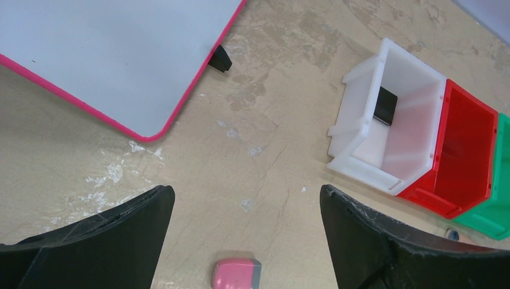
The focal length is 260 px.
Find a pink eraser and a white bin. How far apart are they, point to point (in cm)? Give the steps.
Pink eraser: pixel (236, 275), depth ≈ 29.1 cm
White bin: pixel (383, 155), depth ≈ 41.2 cm
Gap across the image ≈ 26.1 cm
Depth gap = 41.2 - 29.1 = 12.1 cm
Distance = √(gap across the image² + depth gap²) = √(26.1² + 12.1²) = 28.8 cm
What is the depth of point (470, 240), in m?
0.459
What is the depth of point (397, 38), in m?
0.455
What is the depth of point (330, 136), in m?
0.382
